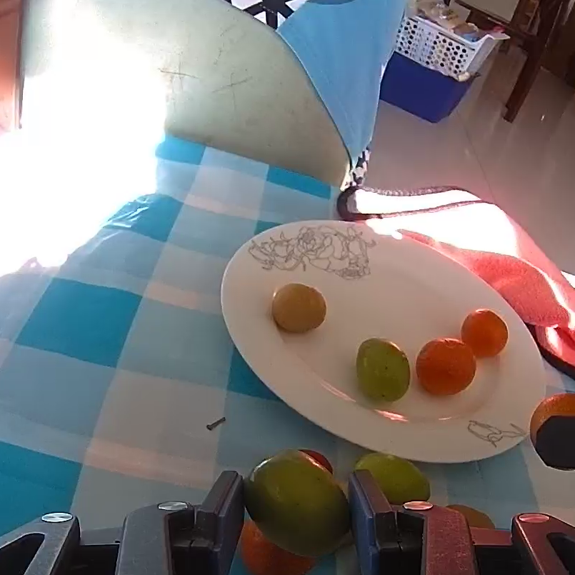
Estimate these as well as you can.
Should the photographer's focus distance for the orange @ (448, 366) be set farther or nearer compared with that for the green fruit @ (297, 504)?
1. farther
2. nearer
1.

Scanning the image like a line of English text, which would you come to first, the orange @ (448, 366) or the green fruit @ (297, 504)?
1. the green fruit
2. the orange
1.

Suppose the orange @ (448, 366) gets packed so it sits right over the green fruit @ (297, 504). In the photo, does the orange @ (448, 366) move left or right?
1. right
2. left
2.

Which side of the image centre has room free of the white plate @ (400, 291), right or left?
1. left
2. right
1.

